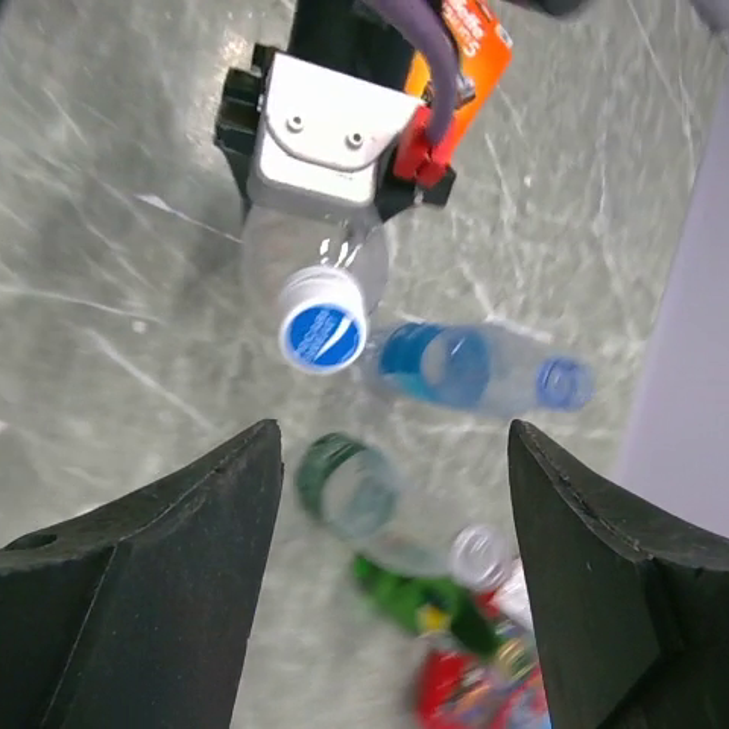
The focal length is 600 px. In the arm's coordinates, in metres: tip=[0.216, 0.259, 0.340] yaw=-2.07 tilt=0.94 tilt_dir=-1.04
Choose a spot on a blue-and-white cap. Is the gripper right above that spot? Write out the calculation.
Blue-and-white cap: pixel (322, 334)
Spot straight below the gripper: (143, 346)
Gap right in the image ≈ 0.010 m
Gap up in the image ≈ 0.021 m
Image right, in the arm's axes = (cos(yaw), sin(yaw)) = (cos(-2.07), sin(-2.07)) = (-0.479, -0.878)
Image up, in the arm's axes = (-sin(yaw), cos(yaw)) = (0.878, -0.479)
Move = gap right * image right + gap up * image up = 0.010 * (-0.479, -0.878) + 0.021 * (0.878, -0.479) = (0.014, -0.019) m
New position = tip + move = (0.216, 0.259) + (0.014, -0.019) = (0.230, 0.240) m
Length of the move = sqrt(0.014^2 + (-0.019)^2) = 0.024 m
Lined up (within 0.02 m)? 0.024 >= 0.02, so no
